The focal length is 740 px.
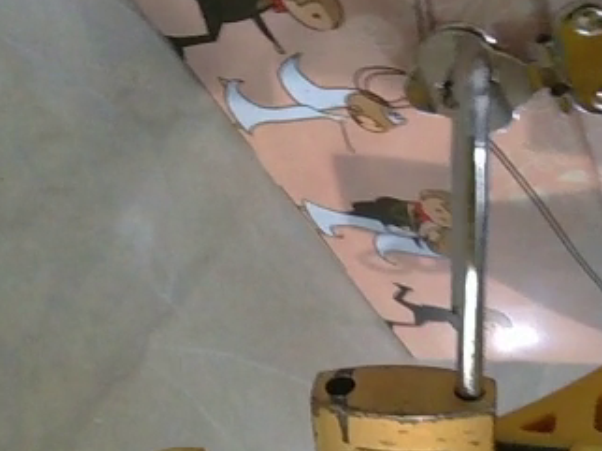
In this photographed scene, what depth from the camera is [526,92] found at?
0.366ft

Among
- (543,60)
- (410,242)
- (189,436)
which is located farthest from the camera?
(410,242)

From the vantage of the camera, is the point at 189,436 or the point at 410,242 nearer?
the point at 189,436

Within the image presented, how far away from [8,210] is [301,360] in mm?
82

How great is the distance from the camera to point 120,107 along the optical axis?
0.423 feet

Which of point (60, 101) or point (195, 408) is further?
point (195, 408)

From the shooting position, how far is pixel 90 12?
124mm

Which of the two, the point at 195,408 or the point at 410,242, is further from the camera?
the point at 410,242

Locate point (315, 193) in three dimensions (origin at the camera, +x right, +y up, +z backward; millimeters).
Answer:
(3, 7, -165)

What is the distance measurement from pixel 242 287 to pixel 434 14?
0.072 meters

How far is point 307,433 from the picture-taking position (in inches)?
6.80

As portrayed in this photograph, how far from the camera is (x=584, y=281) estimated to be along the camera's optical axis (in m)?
0.156

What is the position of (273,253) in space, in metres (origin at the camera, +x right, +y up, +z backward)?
(-0.006, -0.006, -0.165)

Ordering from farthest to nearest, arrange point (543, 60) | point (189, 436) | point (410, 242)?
1. point (410, 242)
2. point (189, 436)
3. point (543, 60)

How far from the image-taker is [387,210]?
16.0 centimetres

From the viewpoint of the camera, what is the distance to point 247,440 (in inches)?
6.03

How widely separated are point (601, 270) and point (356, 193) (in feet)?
0.180

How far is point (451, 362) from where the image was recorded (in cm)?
22.0

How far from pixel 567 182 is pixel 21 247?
0.092 metres

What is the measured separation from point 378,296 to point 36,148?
108mm

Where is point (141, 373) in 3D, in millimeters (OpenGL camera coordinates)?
(-27, -25, -130)

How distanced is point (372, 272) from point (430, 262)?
0.020 meters

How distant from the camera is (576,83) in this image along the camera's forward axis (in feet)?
0.348
